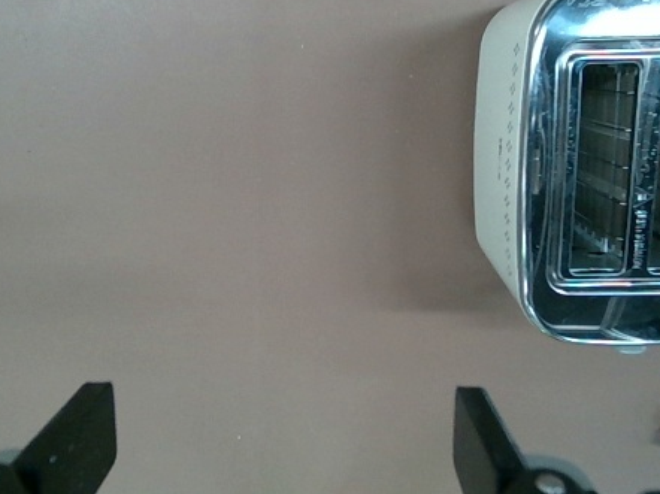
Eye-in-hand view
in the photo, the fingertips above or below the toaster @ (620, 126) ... below
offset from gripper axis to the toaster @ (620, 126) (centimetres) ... right: 21, up: 8
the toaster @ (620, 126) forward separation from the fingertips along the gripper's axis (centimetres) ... 24
